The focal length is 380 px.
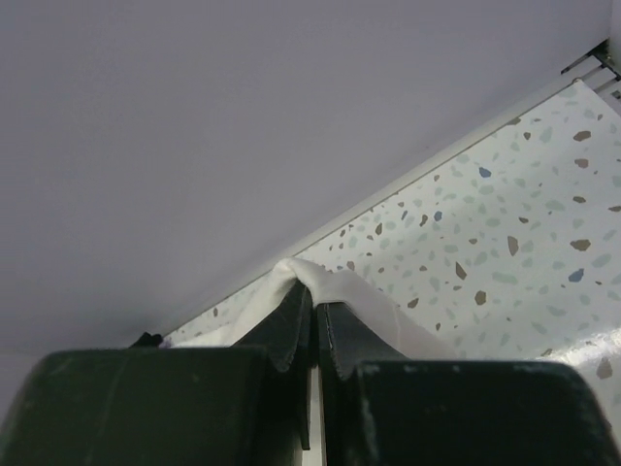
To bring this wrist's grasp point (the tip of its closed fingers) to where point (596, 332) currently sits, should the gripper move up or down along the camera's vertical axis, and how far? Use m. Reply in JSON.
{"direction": "down", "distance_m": 0.086}

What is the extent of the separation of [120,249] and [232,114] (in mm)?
304

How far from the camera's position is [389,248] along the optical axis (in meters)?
0.60

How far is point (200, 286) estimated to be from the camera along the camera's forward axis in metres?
0.76

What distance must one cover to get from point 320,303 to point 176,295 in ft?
2.36

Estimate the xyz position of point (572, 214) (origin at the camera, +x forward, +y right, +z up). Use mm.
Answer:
(470, 317, 31)

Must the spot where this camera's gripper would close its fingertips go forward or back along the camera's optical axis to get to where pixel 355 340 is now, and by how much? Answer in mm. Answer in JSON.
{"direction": "back", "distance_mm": 65}

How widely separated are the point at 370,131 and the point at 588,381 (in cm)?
39.8

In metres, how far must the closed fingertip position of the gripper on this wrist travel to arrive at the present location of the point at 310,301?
0.04

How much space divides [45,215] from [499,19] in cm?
62.3

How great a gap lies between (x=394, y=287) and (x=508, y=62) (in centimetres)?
34.4

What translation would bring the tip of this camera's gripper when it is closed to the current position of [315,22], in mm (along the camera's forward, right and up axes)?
(241, -1, 241)

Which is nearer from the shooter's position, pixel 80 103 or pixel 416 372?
pixel 416 372

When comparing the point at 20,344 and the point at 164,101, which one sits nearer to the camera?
the point at 164,101

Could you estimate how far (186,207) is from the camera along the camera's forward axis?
563 millimetres

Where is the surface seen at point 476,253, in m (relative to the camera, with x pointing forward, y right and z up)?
(0.519, 0.216, -0.020)

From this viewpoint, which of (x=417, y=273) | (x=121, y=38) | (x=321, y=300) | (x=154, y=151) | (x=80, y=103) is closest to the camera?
(x=321, y=300)

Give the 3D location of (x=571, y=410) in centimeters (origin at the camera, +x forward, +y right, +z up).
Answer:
(3.1, 2.1, -1.4)

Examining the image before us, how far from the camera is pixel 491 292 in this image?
0.49 meters

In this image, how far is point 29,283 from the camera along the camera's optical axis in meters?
0.61

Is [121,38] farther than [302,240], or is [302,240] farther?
[302,240]

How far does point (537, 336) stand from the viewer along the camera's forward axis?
0.45m

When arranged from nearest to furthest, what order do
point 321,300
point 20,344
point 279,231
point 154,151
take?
point 321,300 < point 154,151 < point 279,231 < point 20,344

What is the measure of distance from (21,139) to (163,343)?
53.3cm

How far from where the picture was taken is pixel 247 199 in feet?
1.92

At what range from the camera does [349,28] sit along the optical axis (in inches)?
15.96

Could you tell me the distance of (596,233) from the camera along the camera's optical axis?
0.45 m
